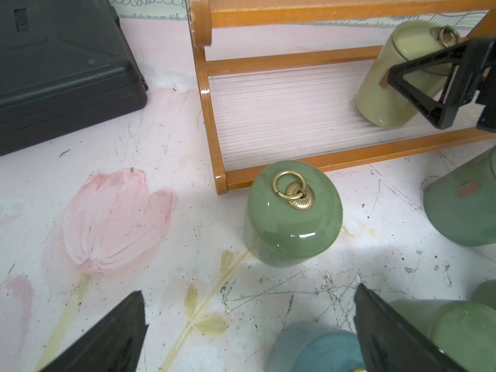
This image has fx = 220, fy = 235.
vertical gripper jog to the flat black case @ (29, 76) in wrist frame: Up 77 mm
the flat black case @ (29, 76) left/right from fingers: Left 223 mm
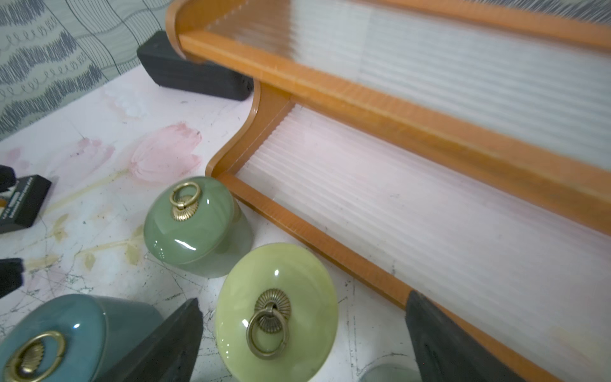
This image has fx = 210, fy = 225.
the pale yellow-green canister @ (278, 304) left/right from fingers: Left 15 mm
